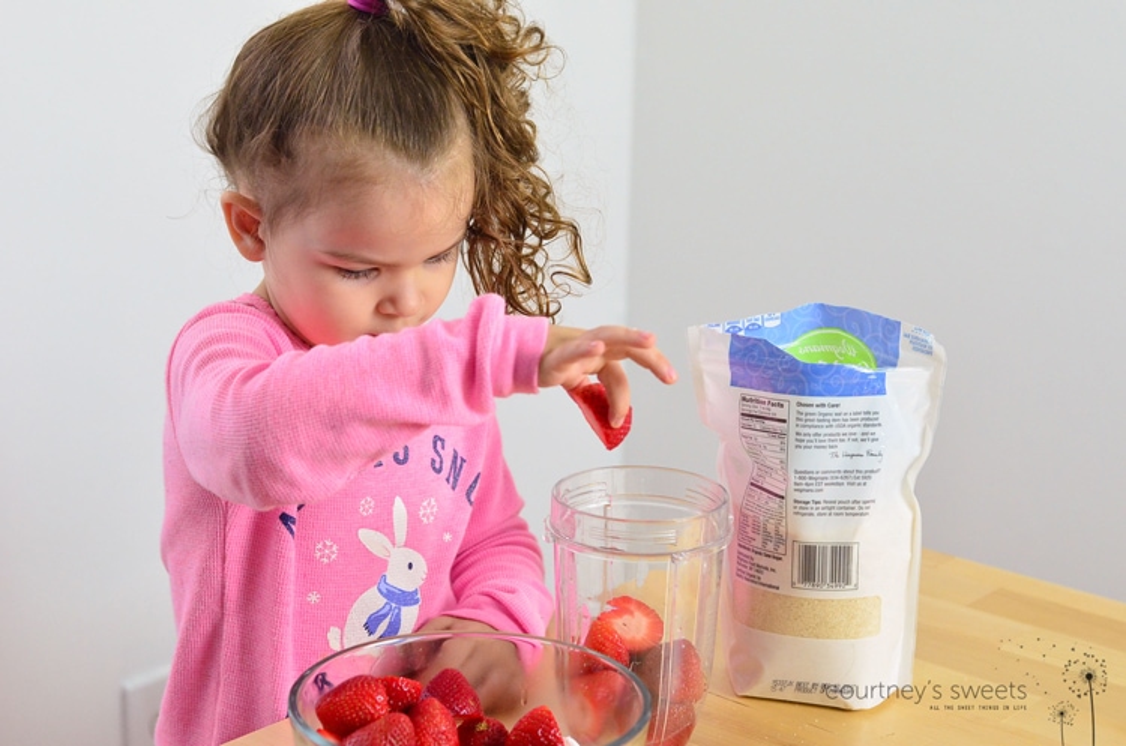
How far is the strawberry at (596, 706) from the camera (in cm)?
60.4
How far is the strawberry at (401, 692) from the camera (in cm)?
59.1
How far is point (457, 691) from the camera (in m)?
0.600
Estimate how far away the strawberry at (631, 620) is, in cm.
68.9
